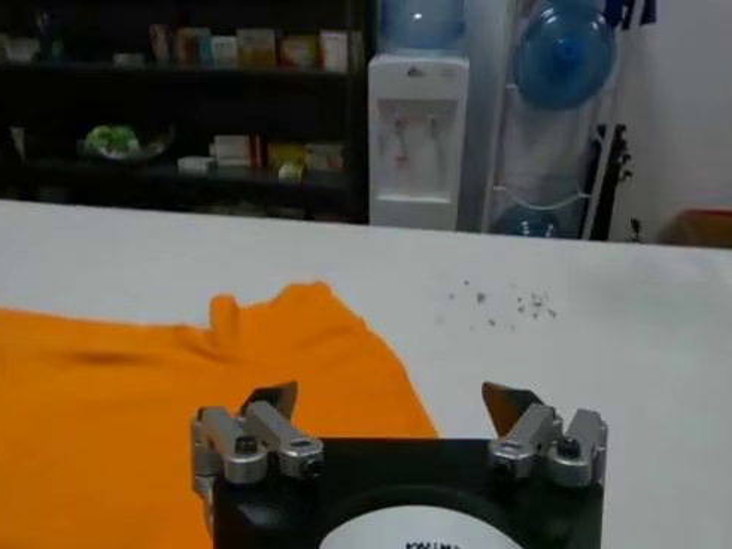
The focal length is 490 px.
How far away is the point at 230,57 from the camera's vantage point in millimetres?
1778

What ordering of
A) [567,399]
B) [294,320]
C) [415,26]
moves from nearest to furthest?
[567,399] → [294,320] → [415,26]

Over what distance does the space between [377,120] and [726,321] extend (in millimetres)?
1224

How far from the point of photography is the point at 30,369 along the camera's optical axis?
0.40 metres

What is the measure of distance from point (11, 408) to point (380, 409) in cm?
27.8

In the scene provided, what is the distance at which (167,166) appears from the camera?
6.282 ft

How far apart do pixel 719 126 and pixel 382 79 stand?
118.7 cm

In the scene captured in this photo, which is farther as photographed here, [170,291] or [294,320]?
[170,291]

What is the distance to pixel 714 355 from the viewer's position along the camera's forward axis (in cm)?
40.8

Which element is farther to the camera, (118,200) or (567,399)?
(118,200)

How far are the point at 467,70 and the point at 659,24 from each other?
712 mm

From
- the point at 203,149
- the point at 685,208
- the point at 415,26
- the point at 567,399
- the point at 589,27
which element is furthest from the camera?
the point at 203,149

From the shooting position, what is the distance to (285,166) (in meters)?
1.83

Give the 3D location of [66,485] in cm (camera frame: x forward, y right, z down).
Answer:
(30.5, -18.9, 13.3)

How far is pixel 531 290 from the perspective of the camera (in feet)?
1.66

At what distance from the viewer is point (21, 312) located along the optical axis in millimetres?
478

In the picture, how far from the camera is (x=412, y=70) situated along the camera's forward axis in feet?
4.66

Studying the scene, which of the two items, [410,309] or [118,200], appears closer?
[410,309]

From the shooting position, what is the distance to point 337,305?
18.81 inches

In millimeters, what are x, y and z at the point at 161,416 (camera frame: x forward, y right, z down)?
(355, -149, 104)

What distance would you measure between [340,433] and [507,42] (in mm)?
1530

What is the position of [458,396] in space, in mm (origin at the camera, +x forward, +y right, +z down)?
(375, 71, 93)

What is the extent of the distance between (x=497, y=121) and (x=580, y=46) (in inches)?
15.34
